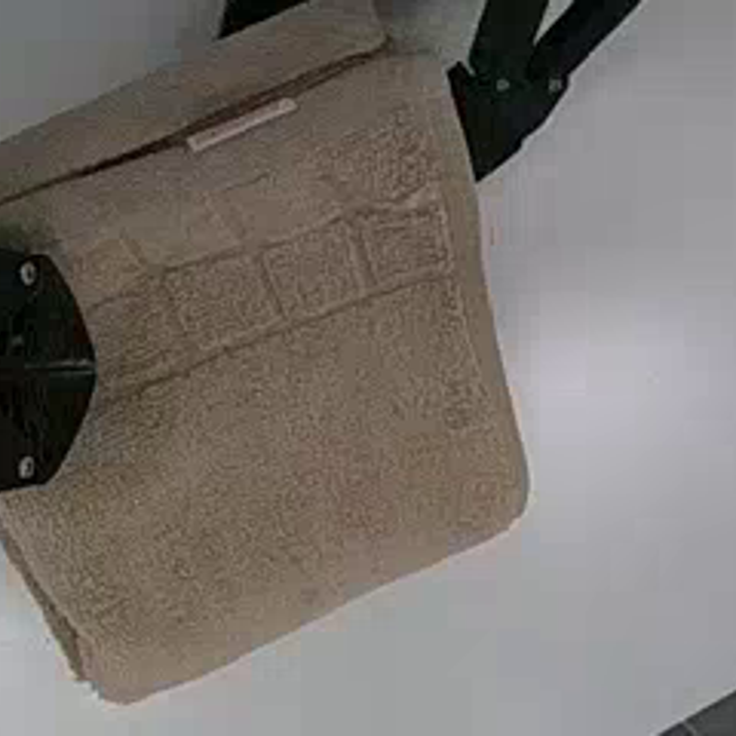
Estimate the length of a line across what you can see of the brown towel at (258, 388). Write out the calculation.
Real span ~ 19.3 cm
Endpoints: (123, 91), (352, 596)
Span in pixels = sqrt((352 - 123)**2 + (596 - 91)**2) = 554 px
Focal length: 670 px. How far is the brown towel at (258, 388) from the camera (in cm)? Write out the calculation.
Distance = focal length * real span / span in pixels = 670 * 19.3 / 554 = 23.3 cm
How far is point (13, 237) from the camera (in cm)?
18.6
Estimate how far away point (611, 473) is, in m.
0.331
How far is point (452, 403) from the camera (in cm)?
23.9
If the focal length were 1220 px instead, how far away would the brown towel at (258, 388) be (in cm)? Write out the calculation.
Distance = focal length * real span / span in pixels = 1220 * 19.3 / 554 = 42.5 cm
